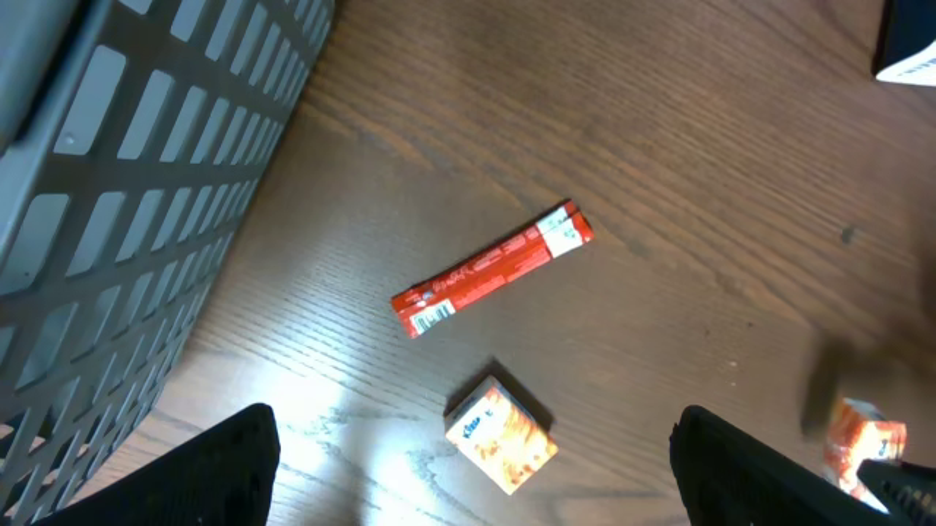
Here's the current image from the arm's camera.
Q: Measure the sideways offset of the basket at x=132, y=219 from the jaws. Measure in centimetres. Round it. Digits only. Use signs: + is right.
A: -11
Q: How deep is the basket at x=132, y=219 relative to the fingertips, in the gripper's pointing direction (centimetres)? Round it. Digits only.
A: 7
